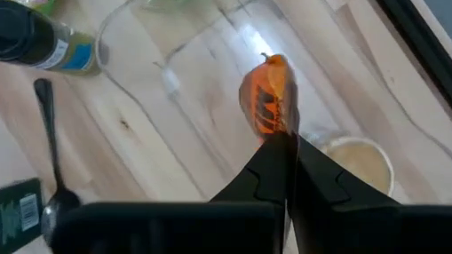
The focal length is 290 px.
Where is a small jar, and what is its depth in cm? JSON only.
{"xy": [21, 39], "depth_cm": 20.0}
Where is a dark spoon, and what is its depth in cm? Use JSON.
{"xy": [65, 202], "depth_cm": 28.3}
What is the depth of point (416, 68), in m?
0.316
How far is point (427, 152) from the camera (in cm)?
31.2
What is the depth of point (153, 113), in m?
0.304
